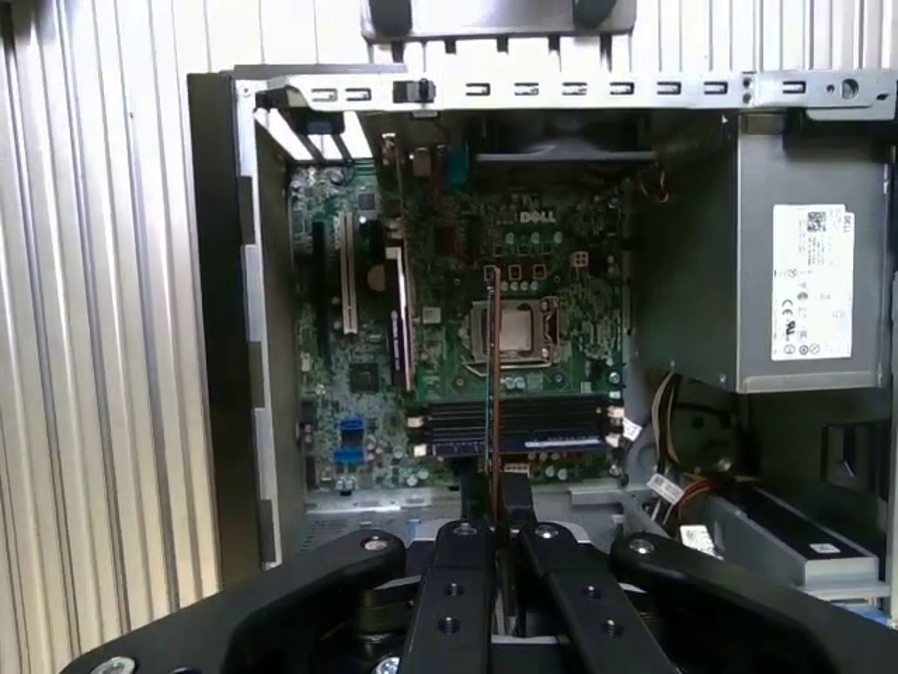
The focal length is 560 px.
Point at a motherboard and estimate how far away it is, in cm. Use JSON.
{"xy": [397, 249], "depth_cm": 34.5}
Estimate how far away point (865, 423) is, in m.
0.292
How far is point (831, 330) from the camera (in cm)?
28.2
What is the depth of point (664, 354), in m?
0.370
